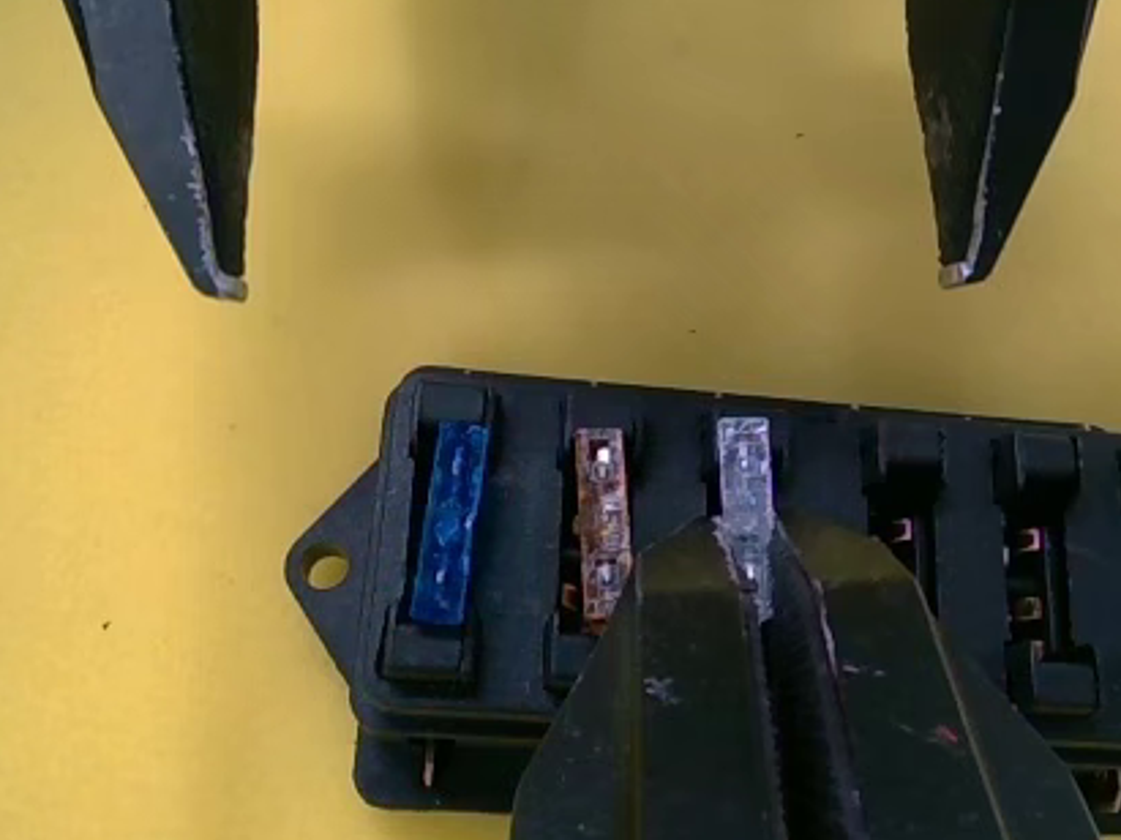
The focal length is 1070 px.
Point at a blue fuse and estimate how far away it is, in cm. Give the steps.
Position in the image: (462, 459)
Endpoints: (435, 622), (467, 426)
Size in the image = sqrt((467 - 435)^2 + (622 - 426)^2) = 199 px
Actual size: about 2.2 cm
Depth = focal length * actual size / size in the image = 1070 * 2.2 / 199 = 11.8 cm
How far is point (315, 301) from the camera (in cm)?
14.3
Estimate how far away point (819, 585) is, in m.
0.078
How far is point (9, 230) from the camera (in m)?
0.138
